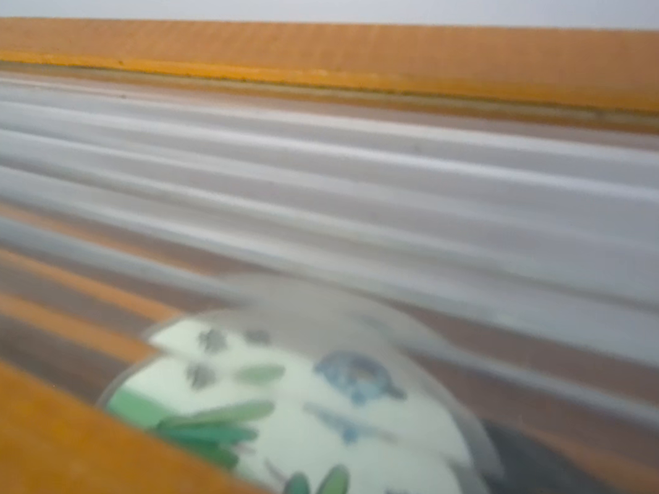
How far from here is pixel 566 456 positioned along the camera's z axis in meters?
0.067

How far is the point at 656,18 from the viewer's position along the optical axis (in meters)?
0.236

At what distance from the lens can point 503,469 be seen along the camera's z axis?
8.4cm

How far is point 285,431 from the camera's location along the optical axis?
0.068 metres

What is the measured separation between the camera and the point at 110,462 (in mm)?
50

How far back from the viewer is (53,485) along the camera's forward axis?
0.047 metres

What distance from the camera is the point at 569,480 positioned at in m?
0.065

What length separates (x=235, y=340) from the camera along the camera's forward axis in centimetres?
8.0
